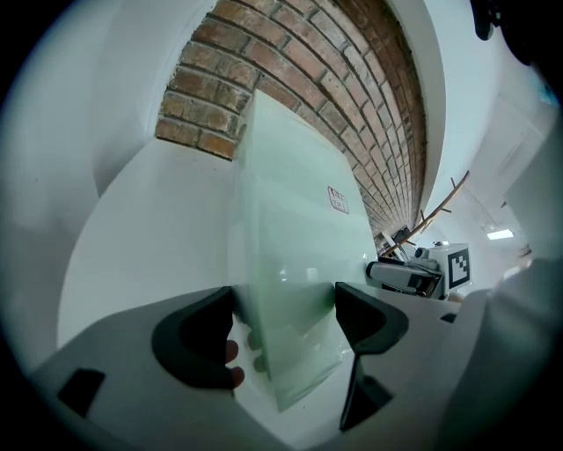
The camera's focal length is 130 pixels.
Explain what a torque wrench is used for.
It tightens a bolt or nut to a specific, controlled torque.

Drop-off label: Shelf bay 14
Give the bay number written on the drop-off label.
Bay 14

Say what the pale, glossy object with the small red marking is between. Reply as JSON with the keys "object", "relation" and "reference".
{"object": "pale glossy object with a red marking", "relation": "between", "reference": "black gripper fingers"}

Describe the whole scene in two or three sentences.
A wide-angle view shows two black gripper fingers on either side of a pale green, glossy object with a small red marking. Behind it are a white surface and a curved-looking brick wall. On the right are a device with a black-and-white square marker, a thin wooden branch-like piece and a bright ceiling light.

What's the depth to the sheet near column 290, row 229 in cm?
Roughly 8.9cm

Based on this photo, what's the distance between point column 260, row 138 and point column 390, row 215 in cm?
Roughly 161.5cm

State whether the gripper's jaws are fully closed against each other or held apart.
Held apart (partly open)

